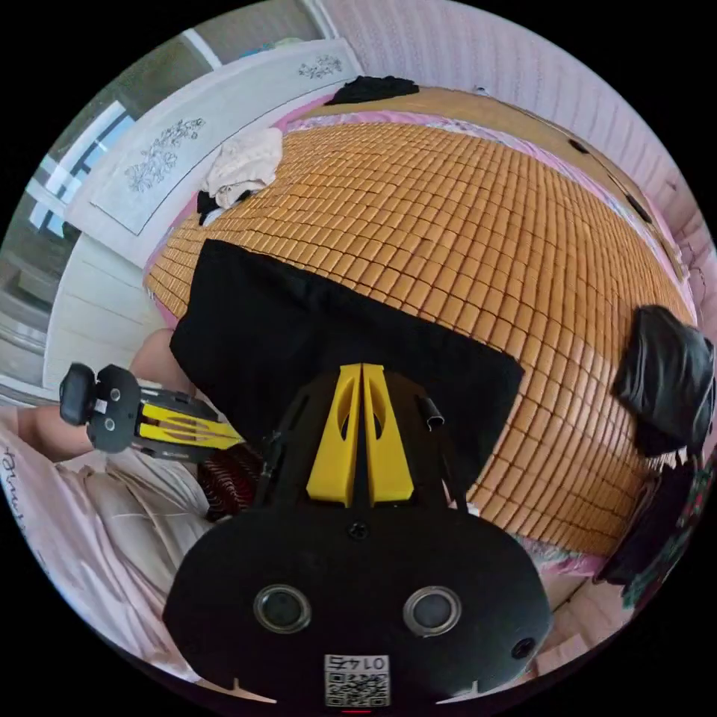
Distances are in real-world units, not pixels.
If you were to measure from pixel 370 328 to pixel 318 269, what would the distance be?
139 mm

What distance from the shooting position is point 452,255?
0.895 feet

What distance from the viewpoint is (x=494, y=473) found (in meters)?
0.211

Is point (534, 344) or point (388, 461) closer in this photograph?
point (388, 461)

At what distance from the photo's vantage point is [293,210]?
370 millimetres

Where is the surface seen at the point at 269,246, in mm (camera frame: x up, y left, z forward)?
(237, 178, 351)

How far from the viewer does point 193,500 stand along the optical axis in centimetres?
28.5

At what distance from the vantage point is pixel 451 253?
0.274 metres

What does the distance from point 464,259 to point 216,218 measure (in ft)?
2.263

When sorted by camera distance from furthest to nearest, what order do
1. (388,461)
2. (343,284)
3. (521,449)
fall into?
(343,284)
(521,449)
(388,461)

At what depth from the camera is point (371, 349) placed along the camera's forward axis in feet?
0.881

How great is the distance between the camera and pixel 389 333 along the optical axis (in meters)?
0.269

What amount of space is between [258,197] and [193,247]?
0.835 ft

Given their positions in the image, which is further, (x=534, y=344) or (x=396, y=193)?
(x=396, y=193)

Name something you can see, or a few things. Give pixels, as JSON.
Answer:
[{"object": "crumpled dark garment", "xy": [665, 373]}, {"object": "pants", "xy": [299, 329]}, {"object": "white headboard", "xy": [187, 149]}]

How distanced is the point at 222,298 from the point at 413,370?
14.94 inches

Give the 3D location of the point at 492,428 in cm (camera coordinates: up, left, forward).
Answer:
(-7.4, -16.2, 22.1)

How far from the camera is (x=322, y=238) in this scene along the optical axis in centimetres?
32.6
